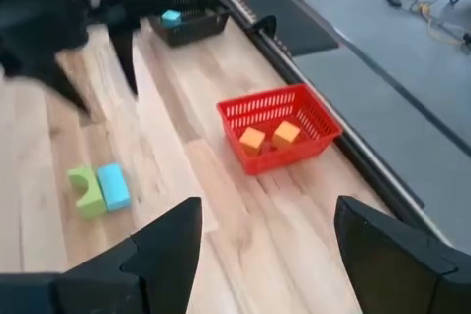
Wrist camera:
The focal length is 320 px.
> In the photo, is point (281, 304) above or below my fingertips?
In the photo, point (281, 304) is below the fingertips.
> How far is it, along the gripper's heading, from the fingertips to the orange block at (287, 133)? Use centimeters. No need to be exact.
36 cm along the approach axis.
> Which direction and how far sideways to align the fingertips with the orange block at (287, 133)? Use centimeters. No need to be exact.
Roughly 6 cm to the right for the orange block at (287, 133).
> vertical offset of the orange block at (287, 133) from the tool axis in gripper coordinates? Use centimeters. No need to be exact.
The up/down offset of the orange block at (287, 133) from the tool axis, in the end effector's frame, is 8 cm down.
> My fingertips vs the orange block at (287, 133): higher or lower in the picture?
In the picture, the fingertips appear lower than the orange block at (287, 133).
